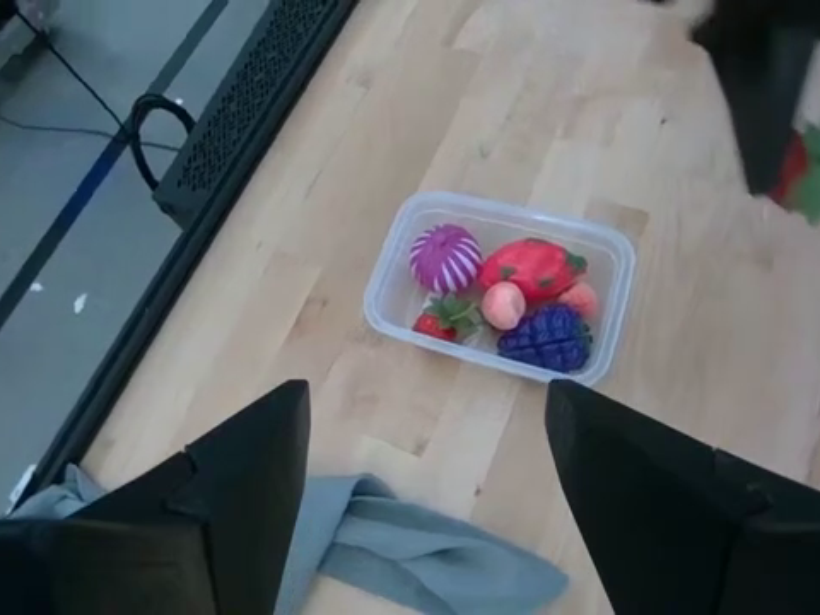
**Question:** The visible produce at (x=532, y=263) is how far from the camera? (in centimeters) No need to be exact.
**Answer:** Around 39 centimeters

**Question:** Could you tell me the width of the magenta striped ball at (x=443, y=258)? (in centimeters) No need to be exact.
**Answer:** Around 5 centimeters

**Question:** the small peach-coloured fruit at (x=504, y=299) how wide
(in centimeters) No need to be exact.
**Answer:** Around 3 centimeters

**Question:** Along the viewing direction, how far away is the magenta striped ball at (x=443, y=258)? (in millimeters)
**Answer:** Around 415 millimeters

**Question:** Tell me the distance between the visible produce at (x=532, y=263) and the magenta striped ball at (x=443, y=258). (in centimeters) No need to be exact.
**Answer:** Around 6 centimeters

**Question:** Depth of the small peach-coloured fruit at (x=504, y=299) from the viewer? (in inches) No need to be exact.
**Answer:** Around 15 inches

